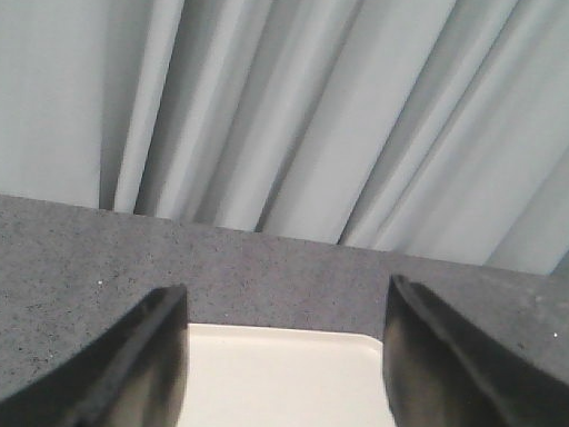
How far does the point at column 180, row 136 lie from the point of view of this shot? Reply in plain English.
Answer: It's roughly 677 mm from the lens.
Determine whether the point at column 149, row 47 is positioned farther from the camera than the point at column 312, row 116. (Y/N)
Answer: N
Of the point at column 268, row 79 and the point at column 563, row 110, which is a longer way from the camera? Reply in plain English.
Answer: The point at column 563, row 110 is farther.
What depth would a depth sensor at the camera report for the point at column 405, row 91? Reply in plain English.
Answer: 692 mm or so.
How far is it from the point at column 202, row 227 over to the point at column 149, row 47? Reply in plain English.
Answer: Looks like 247 mm.
What distance separates the point at column 312, row 116 from the point at column 405, row 91? Reply in plain English.
Answer: Approximately 125 mm.
